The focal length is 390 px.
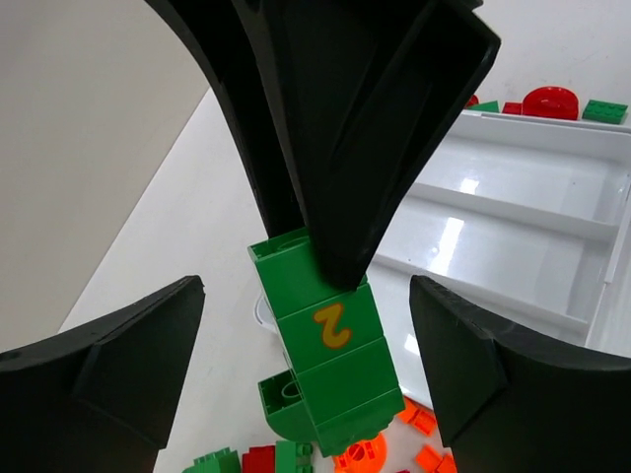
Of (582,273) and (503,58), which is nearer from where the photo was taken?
(582,273)

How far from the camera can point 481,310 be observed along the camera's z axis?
4.07 inches

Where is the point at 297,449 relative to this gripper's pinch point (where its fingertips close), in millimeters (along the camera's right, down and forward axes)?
(-12, 158, 172)

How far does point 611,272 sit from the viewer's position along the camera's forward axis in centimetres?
27.4

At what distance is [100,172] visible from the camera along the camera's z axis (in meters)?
0.528

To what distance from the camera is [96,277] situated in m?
0.553

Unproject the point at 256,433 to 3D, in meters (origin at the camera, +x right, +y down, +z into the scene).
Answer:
(-0.059, 0.184, 0.370)

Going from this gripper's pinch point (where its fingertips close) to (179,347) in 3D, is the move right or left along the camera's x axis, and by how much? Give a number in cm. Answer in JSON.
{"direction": "left", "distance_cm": 4.0}

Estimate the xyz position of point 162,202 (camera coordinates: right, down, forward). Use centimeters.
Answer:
(-23.0, -5.8, 56.6)

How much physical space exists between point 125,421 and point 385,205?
87mm

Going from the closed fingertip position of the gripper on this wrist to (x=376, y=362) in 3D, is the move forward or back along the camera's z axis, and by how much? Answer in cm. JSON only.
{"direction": "back", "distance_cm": 2.9}

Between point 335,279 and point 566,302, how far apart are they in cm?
28.1

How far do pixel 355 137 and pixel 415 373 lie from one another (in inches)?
10.97

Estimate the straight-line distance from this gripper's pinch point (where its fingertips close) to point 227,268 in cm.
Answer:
33.6

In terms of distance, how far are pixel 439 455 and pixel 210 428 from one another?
8.84 inches

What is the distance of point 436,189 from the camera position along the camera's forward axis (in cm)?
38.0

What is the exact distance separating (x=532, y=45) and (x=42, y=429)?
1.732 feet

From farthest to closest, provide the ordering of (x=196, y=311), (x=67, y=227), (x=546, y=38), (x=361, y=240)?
1. (x=67, y=227)
2. (x=546, y=38)
3. (x=196, y=311)
4. (x=361, y=240)

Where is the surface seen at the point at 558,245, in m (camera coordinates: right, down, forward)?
(0.206, 0.003, 0.329)

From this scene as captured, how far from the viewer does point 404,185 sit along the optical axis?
0.365 ft

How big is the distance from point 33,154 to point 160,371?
0.475 meters

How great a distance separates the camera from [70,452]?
0.074 m

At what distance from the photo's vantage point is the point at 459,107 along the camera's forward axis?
10.5 centimetres

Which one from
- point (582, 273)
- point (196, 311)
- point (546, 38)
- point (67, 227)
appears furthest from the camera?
point (67, 227)

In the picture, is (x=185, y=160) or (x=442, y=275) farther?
(x=185, y=160)

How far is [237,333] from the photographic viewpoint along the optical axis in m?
0.425

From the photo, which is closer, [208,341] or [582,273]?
[582,273]
